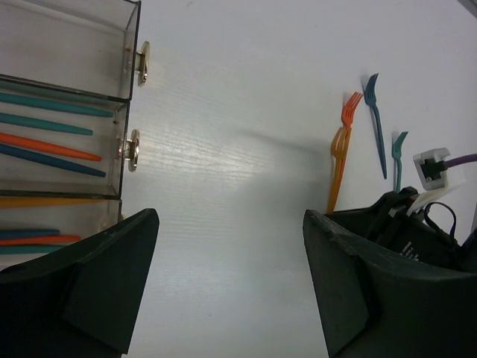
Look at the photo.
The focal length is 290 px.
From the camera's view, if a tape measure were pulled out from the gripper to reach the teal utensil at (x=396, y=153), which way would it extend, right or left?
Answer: right
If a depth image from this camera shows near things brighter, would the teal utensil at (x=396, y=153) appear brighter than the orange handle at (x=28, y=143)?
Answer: no
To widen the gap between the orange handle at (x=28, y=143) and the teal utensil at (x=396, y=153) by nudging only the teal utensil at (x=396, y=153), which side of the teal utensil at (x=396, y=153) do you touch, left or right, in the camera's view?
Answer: left
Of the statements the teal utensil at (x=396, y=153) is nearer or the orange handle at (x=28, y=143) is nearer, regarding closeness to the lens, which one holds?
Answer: the orange handle is nearer
